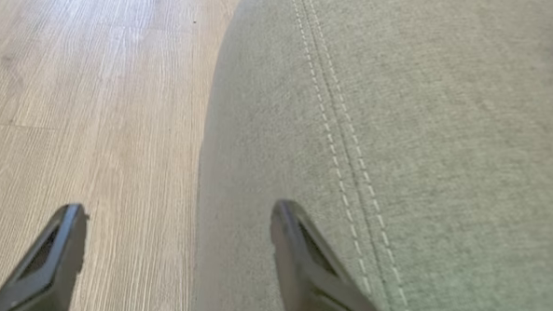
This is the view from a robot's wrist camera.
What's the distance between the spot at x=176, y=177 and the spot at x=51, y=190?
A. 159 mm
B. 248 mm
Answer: A. 159 mm
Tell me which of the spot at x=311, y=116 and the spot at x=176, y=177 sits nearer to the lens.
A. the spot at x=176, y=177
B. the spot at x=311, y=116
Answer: B. the spot at x=311, y=116
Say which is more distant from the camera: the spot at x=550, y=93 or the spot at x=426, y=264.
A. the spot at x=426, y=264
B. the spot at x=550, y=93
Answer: B. the spot at x=550, y=93
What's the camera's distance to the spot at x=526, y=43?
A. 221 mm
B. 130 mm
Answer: A. 221 mm
